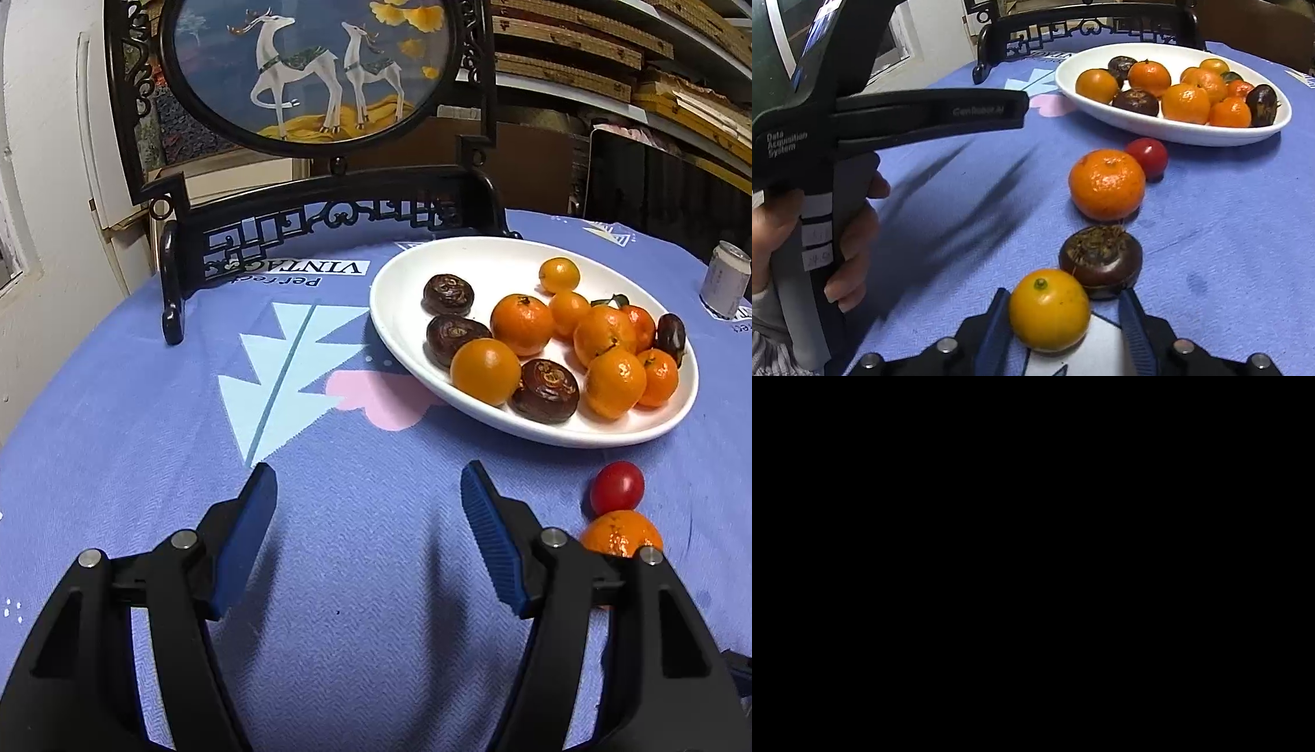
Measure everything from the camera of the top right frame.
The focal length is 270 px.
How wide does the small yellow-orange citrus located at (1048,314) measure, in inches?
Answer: 1.4in
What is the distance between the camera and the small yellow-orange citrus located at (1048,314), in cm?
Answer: 10.4cm
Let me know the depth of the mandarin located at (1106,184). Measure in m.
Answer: 0.140m
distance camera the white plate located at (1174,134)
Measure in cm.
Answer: 17.2cm
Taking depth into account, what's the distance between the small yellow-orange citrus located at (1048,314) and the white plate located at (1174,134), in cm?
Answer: 14.6cm
